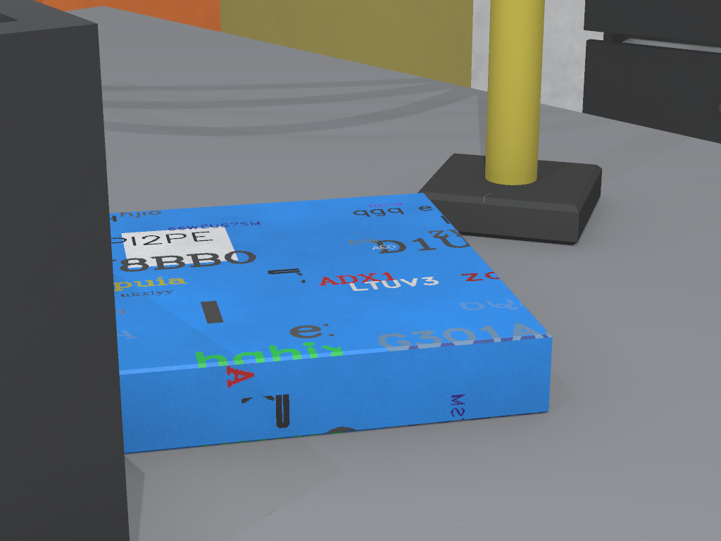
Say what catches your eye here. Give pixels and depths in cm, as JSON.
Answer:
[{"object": "box", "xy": [312, 323], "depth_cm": 38.3}]

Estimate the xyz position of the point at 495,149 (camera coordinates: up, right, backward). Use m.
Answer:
(0.044, 0.049, -0.529)

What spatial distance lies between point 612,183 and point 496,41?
0.325ft

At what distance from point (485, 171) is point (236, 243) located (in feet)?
0.43

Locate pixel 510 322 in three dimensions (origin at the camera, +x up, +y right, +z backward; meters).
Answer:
(-0.014, 0.040, -0.384)

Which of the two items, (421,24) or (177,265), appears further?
(421,24)

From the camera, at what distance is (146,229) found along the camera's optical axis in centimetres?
45.7

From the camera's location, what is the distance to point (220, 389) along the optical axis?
36.1cm

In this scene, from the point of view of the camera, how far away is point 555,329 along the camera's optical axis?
1.442 ft

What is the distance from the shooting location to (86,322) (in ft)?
0.91

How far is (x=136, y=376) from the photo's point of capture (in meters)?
0.35

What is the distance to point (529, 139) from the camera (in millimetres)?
527

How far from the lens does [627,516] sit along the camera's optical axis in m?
0.33

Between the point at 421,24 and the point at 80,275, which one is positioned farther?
the point at 421,24

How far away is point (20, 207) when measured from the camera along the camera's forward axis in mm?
262

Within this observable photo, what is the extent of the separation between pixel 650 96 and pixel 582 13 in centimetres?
161.0

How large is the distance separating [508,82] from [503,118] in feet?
0.04

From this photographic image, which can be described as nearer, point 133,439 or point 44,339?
point 44,339
